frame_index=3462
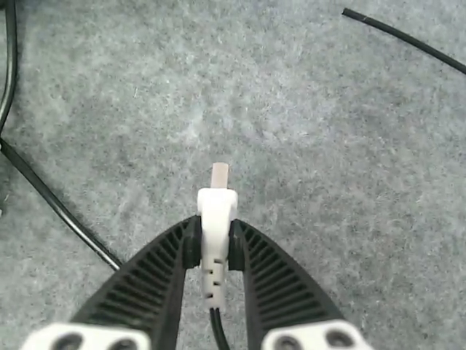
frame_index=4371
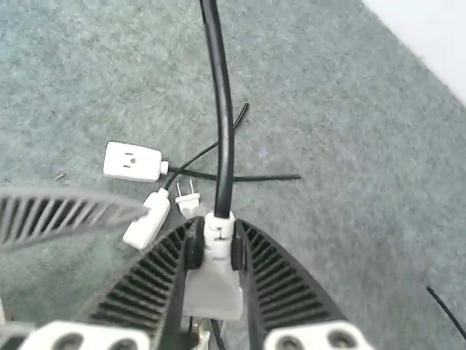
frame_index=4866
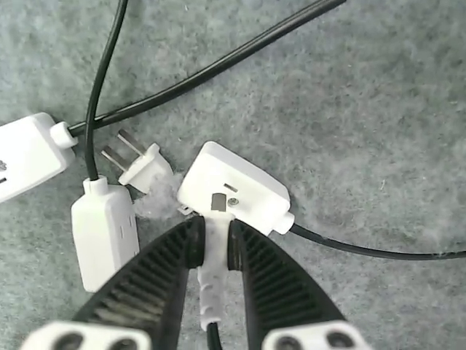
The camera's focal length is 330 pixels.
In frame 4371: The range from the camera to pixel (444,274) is 343 millimeters.
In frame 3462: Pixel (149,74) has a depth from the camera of 194 millimeters.
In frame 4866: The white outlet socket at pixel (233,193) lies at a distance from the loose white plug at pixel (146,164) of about 44 millimeters.
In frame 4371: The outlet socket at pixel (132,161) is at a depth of 297 millimeters.
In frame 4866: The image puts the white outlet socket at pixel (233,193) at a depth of 151 millimeters.
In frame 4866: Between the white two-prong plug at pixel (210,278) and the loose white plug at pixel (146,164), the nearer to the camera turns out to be the white two-prong plug.
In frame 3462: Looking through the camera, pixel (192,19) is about 203 millimeters away.
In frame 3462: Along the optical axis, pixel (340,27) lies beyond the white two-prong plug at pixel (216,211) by 83 millimeters.
